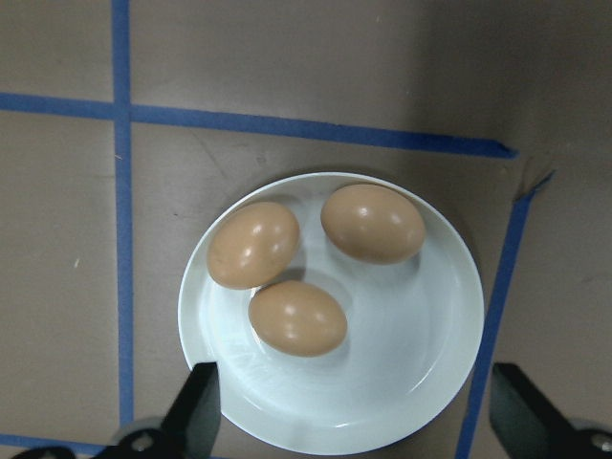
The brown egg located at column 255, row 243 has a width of 6cm.
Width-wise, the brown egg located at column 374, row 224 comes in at 6cm.
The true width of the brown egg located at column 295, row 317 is 6cm.
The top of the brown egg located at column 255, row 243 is 4cm above the table.
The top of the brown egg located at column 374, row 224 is 4cm above the table.
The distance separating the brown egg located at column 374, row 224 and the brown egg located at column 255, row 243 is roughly 6cm.
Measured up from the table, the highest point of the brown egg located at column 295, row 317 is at 4cm.
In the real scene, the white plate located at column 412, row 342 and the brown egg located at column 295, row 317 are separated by 9cm, point to point.
